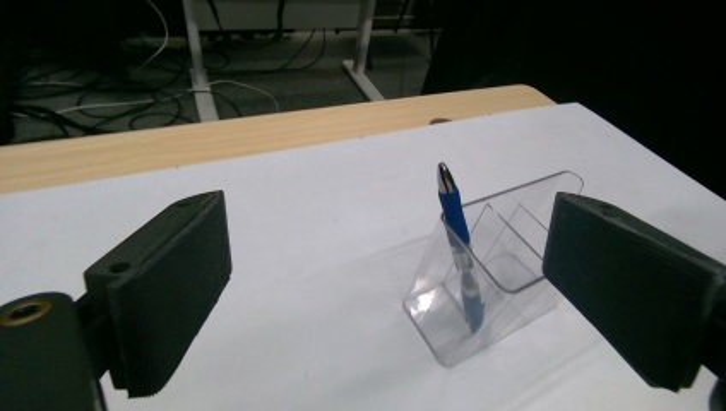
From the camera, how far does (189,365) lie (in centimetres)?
23.8

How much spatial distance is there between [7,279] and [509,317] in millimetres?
340

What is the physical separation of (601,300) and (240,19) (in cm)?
161.7

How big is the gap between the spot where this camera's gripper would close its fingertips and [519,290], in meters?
0.117

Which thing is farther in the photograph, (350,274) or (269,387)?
(350,274)

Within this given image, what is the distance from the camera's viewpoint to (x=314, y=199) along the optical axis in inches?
13.96

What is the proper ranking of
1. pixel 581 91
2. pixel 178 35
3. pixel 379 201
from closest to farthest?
pixel 379 201 < pixel 581 91 < pixel 178 35

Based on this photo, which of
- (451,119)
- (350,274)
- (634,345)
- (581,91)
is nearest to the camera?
(634,345)

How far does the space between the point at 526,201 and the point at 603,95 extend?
106.5 centimetres

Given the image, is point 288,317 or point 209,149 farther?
point 209,149

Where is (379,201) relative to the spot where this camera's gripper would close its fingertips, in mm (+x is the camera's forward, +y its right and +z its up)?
(255, 6, 6)

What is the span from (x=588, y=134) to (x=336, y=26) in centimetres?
137.7

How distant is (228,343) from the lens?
0.823 feet

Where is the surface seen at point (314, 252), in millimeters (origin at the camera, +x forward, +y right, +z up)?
(313, -41, -39)

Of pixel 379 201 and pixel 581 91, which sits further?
pixel 581 91

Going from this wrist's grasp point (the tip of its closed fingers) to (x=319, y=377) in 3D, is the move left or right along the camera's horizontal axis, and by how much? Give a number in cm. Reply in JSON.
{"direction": "left", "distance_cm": 3.9}

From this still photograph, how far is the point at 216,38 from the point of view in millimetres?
1838

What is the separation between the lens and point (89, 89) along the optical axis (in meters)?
1.431

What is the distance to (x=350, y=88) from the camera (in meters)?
1.740

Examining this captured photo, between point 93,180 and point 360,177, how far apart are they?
25.8 cm

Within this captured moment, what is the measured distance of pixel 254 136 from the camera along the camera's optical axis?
0.438 metres

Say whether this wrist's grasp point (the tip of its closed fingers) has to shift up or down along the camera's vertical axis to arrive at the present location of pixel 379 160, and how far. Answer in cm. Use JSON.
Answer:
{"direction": "up", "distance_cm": 5.2}

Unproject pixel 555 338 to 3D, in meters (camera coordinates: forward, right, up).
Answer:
(0.292, 0.152, -0.105)

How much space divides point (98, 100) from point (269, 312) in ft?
5.050

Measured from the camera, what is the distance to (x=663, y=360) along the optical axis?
69mm

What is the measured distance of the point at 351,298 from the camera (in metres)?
0.288

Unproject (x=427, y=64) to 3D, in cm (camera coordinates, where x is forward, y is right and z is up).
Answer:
(203.6, 35.0, 77.7)
